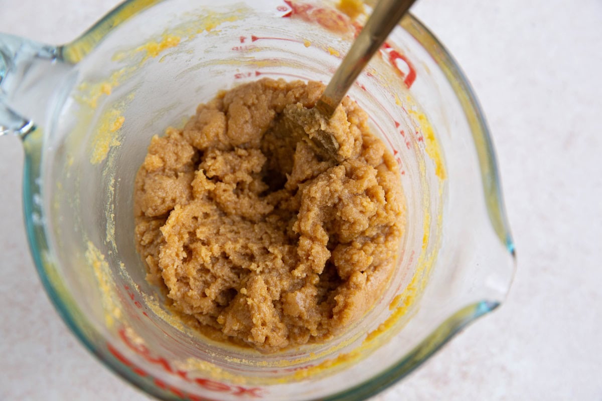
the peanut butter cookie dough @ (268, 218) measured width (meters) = 0.09
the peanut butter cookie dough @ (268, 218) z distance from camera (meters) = 0.20
